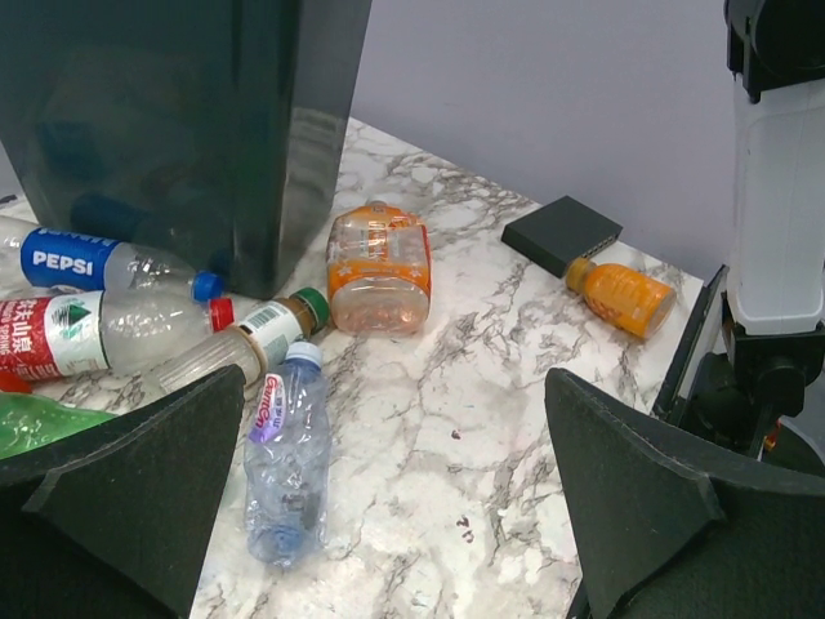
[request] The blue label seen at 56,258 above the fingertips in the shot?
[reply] Yes.
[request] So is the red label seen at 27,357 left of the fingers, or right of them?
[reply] left
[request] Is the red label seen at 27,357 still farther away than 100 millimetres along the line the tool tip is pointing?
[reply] Yes.
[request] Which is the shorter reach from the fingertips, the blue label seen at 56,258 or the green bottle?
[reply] green bottle
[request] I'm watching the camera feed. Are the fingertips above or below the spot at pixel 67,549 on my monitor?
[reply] Above.
